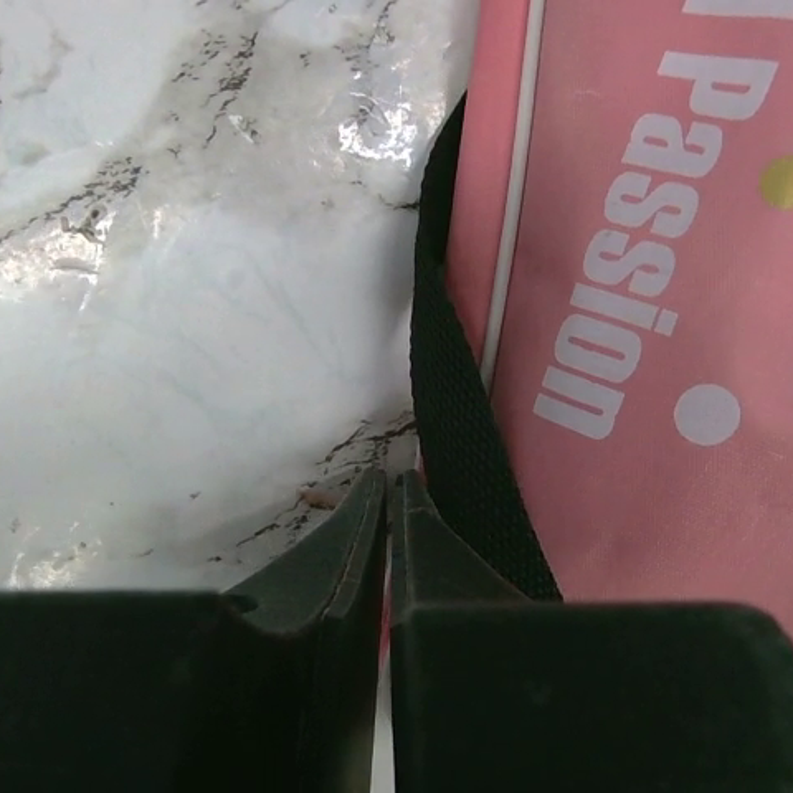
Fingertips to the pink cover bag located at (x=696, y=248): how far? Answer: The fingertips are 3.2 in from the pink cover bag.
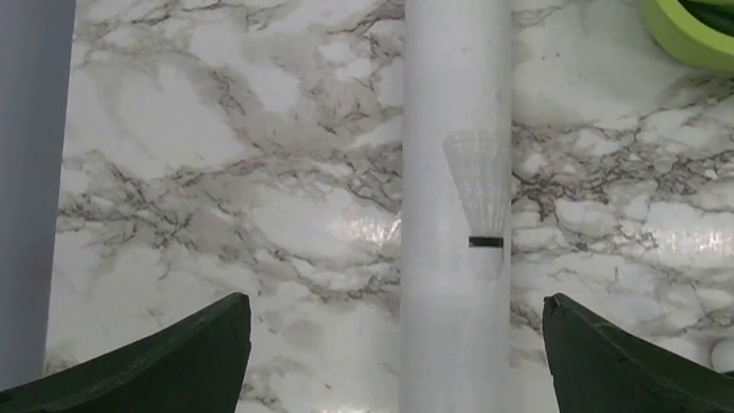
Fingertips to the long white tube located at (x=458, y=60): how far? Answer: The fingertips are 7.1 in from the long white tube located at (x=458, y=60).
